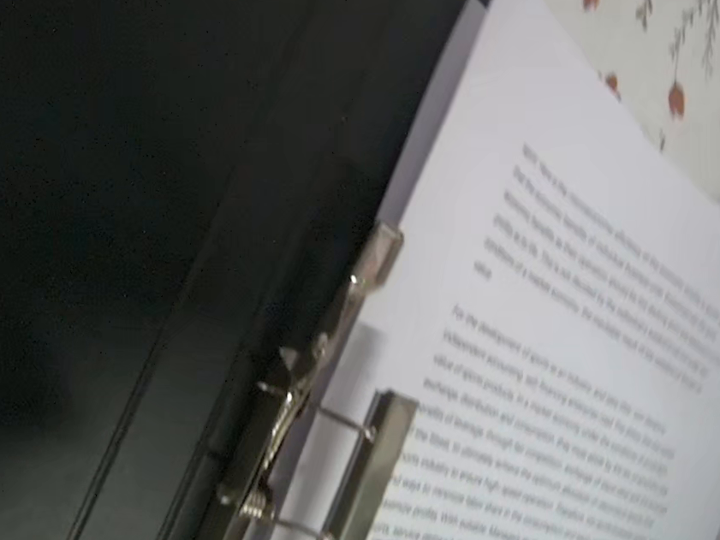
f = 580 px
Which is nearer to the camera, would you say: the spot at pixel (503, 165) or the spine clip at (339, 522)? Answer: spine clip at (339, 522)
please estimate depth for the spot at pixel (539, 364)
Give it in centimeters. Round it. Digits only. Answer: 19
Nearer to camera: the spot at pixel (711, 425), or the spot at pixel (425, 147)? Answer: spot at pixel (425, 147)
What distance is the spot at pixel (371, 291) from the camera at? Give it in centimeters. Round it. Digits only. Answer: 13
